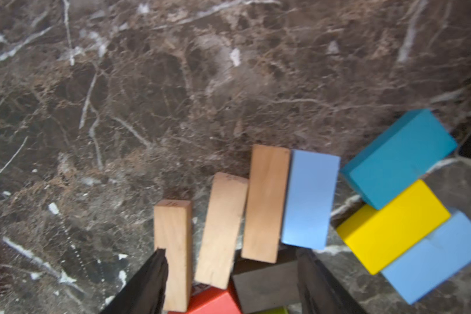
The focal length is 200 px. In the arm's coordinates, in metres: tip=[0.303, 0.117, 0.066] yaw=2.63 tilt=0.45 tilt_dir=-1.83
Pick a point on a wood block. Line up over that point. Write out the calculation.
Wood block: at (228, 196)
Where the gripper would land: (239, 224)
Gap right in the image ≈ -0.008 m
Gap up in the image ≈ 0.018 m
Image right, in the arm's axes = (cos(yaw), sin(yaw)) = (cos(2.63), sin(2.63)) = (-0.872, 0.490)
Image up, in the arm's axes = (-sin(yaw), cos(yaw)) = (-0.490, -0.872)
Move = gap right × image right + gap up × image up = -0.008 × (-0.872, 0.490) + 0.018 × (-0.490, -0.872) = (-0.002, -0.020) m
Goal = tip + move = (0.303, 0.117) + (-0.002, -0.020) = (0.301, 0.097) m
Length of the move = √((-0.002)² + (-0.020)²) = 0.02010 m
Lined up before the move (within 0.02 m)? 0.02010 ≥ 0.02, so no
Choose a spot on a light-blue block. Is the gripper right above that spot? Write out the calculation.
Light-blue block: at (313, 169)
Where the gripper would land: (239, 224)
Gap right in the image ≈ 0.049 m
Gap up in the image ≈ 0.038 m
Image right, in the arm's axes = (cos(yaw), sin(yaw)) = (cos(2.63), sin(2.63)) = (-0.872, 0.490)
Image up, in the arm's axes = (-sin(yaw), cos(yaw)) = (-0.490, -0.872)
Move = gap right × image right + gap up × image up = 0.049 × (-0.872, 0.490) + 0.038 × (-0.490, -0.872) = (-0.061, -0.009) m
Goal = tip + move = (0.303, 0.117) + (-0.061, -0.009) = (0.242, 0.108) m
Length of the move = √((-0.061)² + (-0.009)²) = 0.062 m
Lined up (within 0.02 m)? 0.062 ≥ 0.02, so no
